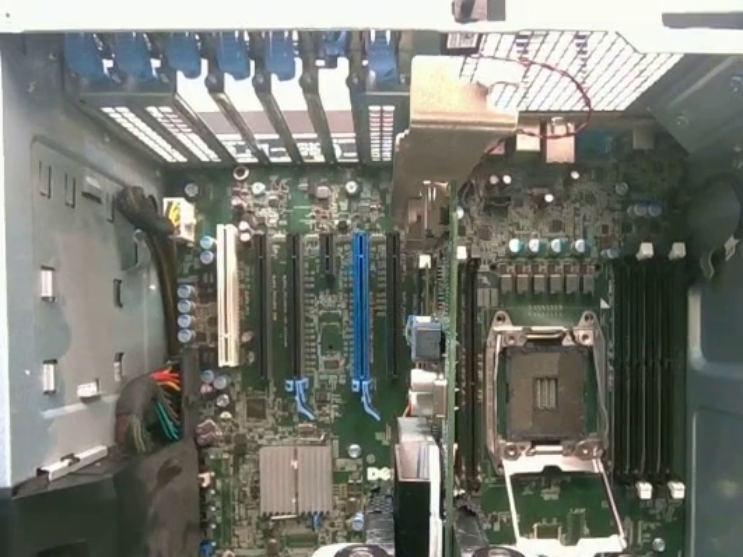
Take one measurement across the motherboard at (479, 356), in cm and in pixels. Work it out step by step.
Physical size ≈ 30.6 cm
Opposite edges: (199, 356), (683, 356)
Apparent size = 683 - 199 = 484 px
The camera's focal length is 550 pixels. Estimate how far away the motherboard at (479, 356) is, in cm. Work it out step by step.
Distance from the camera = focal length × physical size / apparent size = 550 × 30.6 / 484 = 34.8 cm
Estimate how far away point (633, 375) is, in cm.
34.9
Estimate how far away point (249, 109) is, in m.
0.258
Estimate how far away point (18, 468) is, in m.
0.206
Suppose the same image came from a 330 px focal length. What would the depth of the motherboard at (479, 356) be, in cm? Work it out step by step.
Distance from the camera = focal length × physical size / apparent size = 330 × 30.6 / 484 = 20.9 cm
